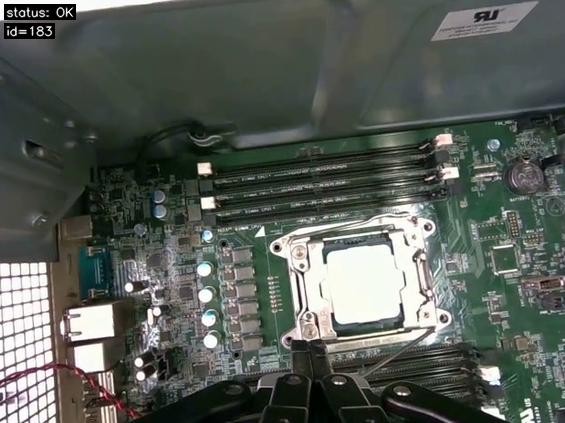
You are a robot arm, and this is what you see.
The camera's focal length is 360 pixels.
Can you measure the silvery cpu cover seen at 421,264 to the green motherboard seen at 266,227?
3.7 in
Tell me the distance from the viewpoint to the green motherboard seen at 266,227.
8.7 in
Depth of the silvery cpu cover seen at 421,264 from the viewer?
8.5 in
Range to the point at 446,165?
8.3 in
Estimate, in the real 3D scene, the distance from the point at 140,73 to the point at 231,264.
4.8 in
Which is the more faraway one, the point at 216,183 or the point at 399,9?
The point at 216,183
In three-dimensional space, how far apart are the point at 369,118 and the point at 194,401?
6.7 in
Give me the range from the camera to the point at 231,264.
8.6 in
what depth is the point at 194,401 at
3.9 in
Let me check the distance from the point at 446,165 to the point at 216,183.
5.4 in
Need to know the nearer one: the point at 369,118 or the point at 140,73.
The point at 140,73
